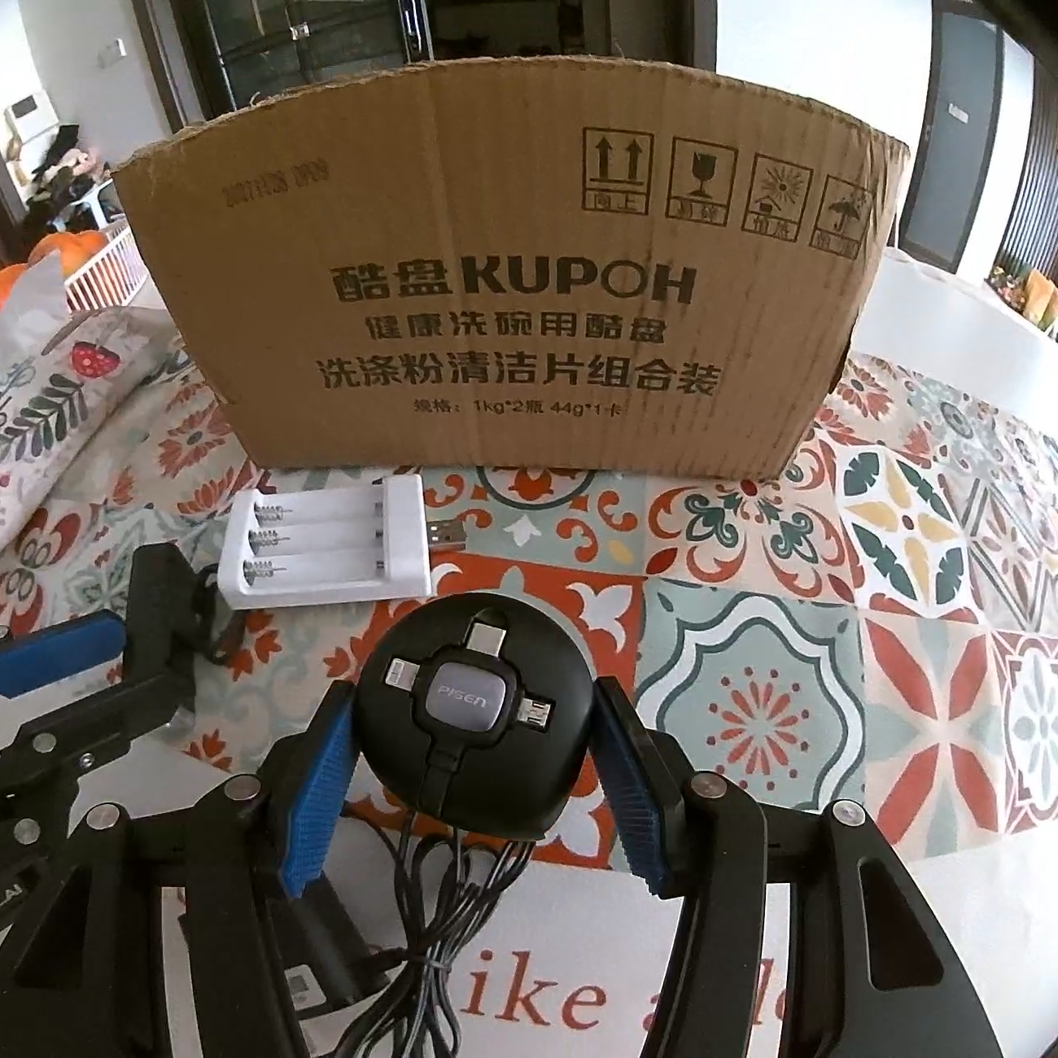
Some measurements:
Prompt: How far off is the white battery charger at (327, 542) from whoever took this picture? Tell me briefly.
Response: Looking through the camera, the white battery charger at (327, 542) is about 17.3 centimeters away.

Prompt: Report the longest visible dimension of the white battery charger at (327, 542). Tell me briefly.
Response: Along its longest axis, the white battery charger at (327, 542) measures 8.9 centimeters.

